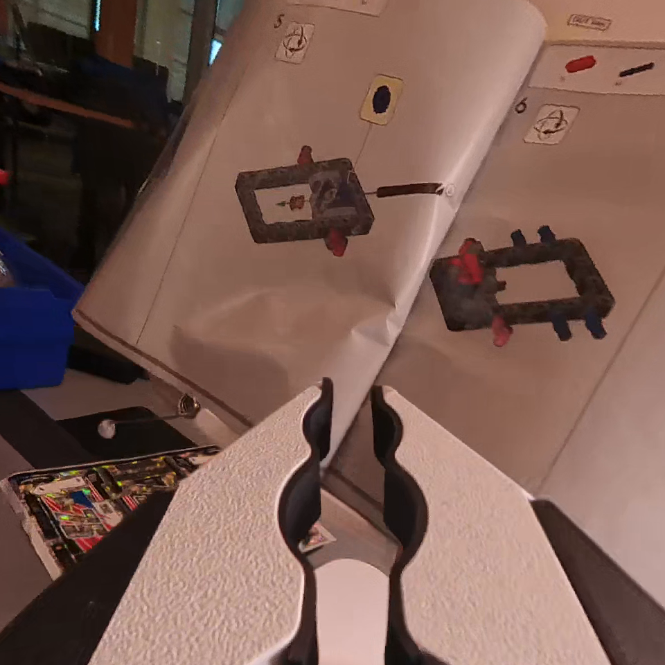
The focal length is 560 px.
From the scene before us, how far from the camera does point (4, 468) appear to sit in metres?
0.43

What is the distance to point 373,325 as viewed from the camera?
217 millimetres

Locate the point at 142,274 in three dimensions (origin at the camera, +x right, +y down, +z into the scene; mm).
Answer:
(-90, -23, 283)

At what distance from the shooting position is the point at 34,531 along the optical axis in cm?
36.8

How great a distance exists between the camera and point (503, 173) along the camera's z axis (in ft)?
0.72

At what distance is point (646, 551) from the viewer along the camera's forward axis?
0.492 ft

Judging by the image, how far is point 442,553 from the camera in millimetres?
78

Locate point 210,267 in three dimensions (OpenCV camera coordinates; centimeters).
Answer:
(-5.3, -2.5, 26.2)

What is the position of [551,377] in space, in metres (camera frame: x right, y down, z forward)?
(0.071, 0.016, 0.178)

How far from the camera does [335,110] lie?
24.5 cm

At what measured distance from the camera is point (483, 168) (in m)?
0.23

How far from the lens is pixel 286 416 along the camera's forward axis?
4.58 inches
